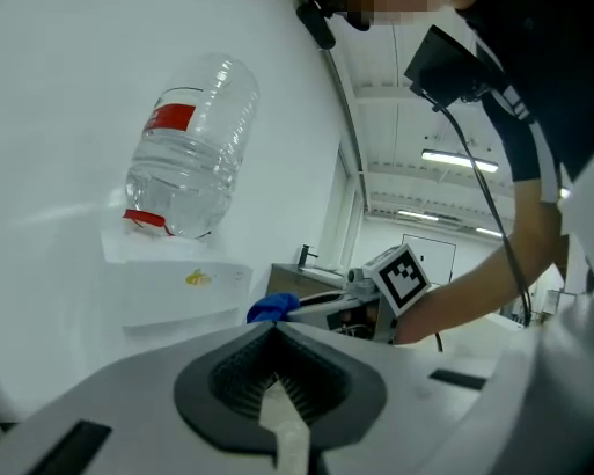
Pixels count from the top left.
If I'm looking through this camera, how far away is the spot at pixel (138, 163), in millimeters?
221

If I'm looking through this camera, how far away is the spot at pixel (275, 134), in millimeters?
921

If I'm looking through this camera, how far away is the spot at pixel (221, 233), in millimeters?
710

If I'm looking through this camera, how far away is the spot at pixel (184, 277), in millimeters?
231

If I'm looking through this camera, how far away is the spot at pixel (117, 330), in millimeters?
150

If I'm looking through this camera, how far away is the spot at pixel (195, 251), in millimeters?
274

